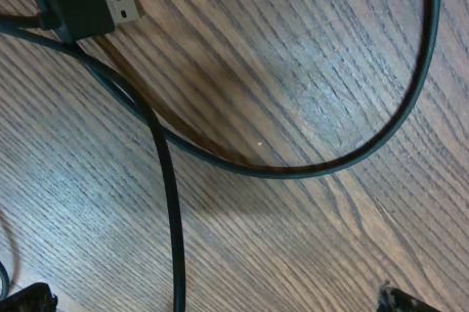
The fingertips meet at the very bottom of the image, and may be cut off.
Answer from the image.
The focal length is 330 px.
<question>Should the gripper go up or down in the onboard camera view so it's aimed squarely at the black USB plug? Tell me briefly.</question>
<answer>Should be up.</answer>
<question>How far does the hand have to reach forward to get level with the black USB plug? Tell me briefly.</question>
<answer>0.06 metres more.</answer>
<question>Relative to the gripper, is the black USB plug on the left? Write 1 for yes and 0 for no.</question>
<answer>1</answer>
